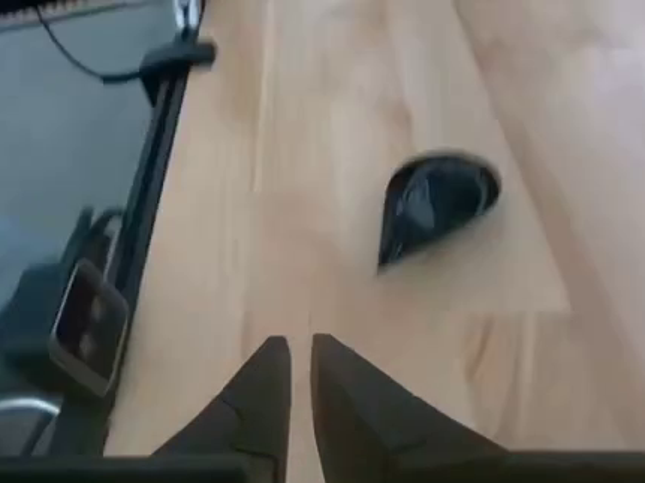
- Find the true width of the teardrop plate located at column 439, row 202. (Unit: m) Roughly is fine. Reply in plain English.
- In reality, the teardrop plate located at column 439, row 202 is 0.06 metres wide.
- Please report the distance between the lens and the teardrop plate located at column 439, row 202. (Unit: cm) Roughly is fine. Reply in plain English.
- Seen from the camera, the teardrop plate located at column 439, row 202 lies at a depth of 23 centimetres.
